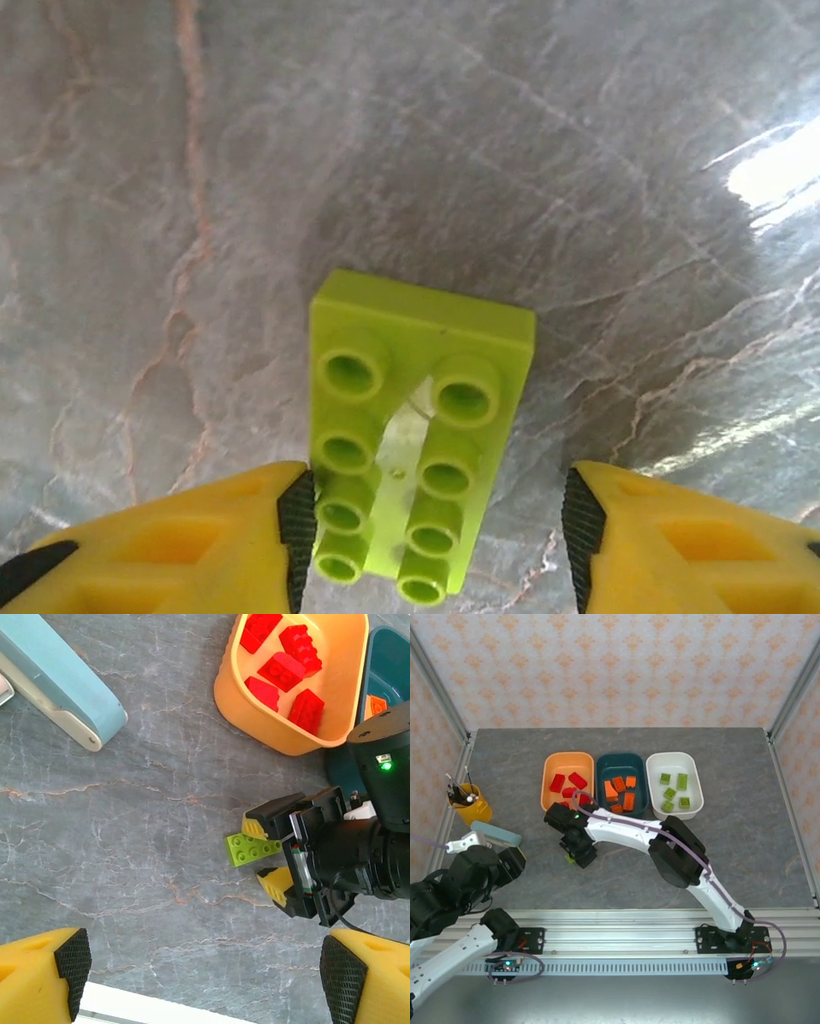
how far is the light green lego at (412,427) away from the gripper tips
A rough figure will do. 2 centimeters.
